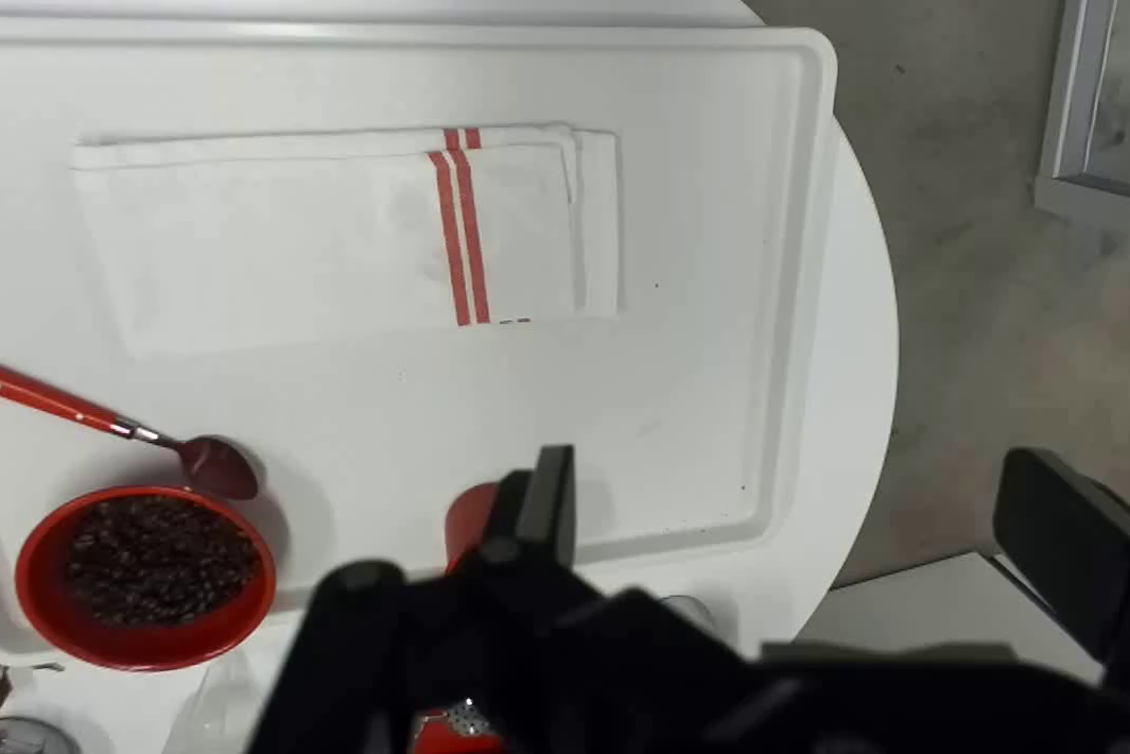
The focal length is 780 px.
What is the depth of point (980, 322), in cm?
172.8
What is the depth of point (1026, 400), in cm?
186.3
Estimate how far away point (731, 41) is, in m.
0.537
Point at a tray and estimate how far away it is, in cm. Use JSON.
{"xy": [383, 421], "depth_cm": 59.3}
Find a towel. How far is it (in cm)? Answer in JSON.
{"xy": [279, 240], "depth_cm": 52.3}
